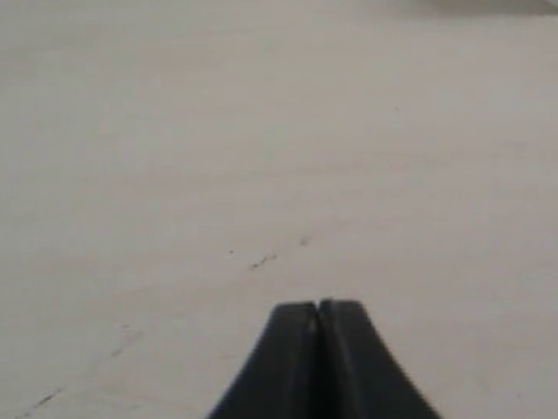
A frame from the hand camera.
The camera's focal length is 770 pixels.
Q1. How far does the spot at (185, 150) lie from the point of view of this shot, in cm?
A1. It's roughly 46.1 centimetres from the lens.

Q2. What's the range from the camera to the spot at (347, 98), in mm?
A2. The spot at (347, 98) sits about 489 millimetres away.

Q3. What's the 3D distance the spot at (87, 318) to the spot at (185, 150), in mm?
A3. That's roughly 133 millimetres.

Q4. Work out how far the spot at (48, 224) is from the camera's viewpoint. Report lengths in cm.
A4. It's roughly 41.8 centimetres from the lens.

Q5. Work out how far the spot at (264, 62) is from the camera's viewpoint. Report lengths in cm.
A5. Somewhere near 53.4 centimetres.

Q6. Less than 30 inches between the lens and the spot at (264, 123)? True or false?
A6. true

